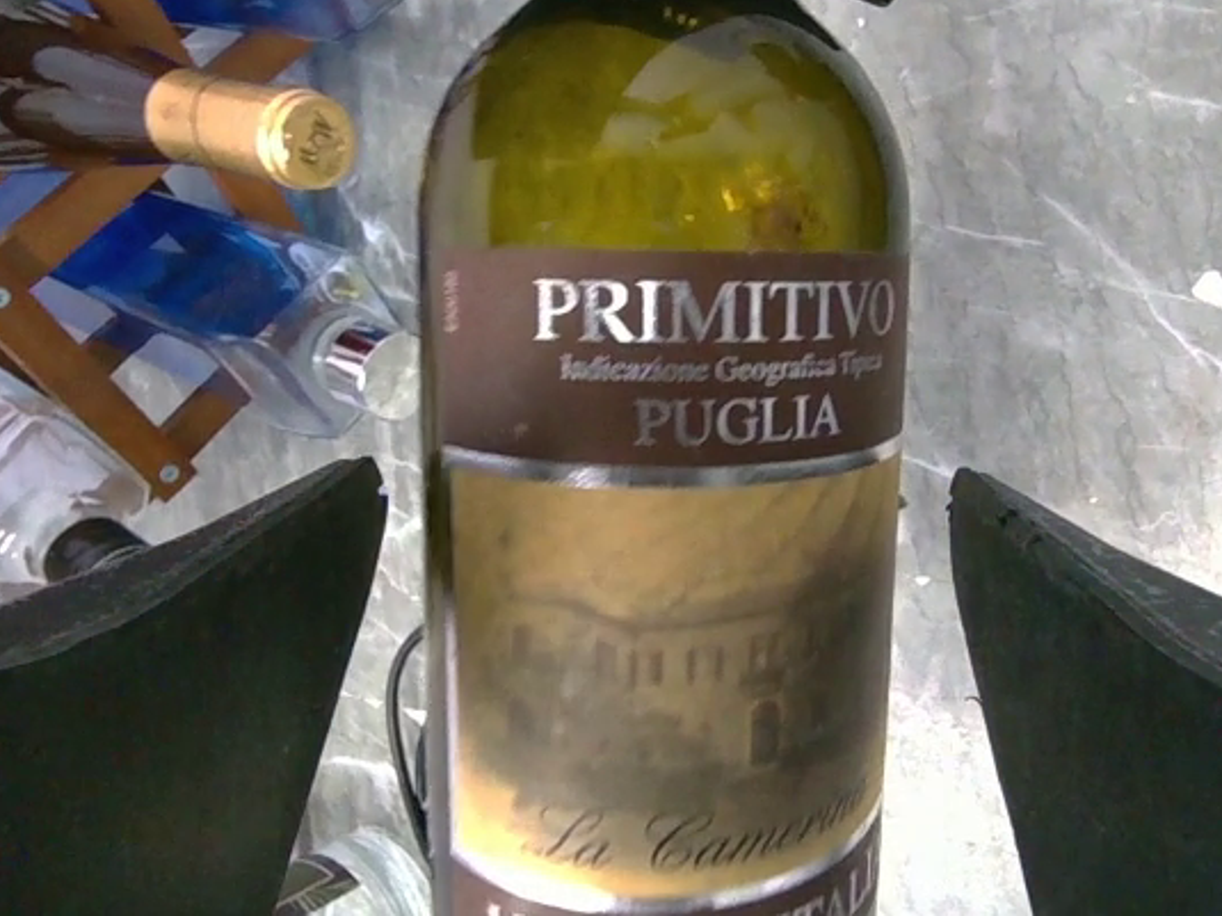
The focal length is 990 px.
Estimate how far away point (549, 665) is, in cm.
12.5
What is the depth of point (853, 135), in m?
0.131
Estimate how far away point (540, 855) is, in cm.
12.8
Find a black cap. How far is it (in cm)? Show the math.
Position in the image: (97, 540)
Edges: (42, 560), (131, 531)
Size in the image = √((131 − 42)² + (560 − 531)²) = 94 px
True size ≈ 3.0 cm
Depth = focal length × true size / size in the image = 990 × 3.0 / 94 = 31.6 cm
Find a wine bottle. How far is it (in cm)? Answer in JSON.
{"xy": [668, 183], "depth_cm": 12.1}
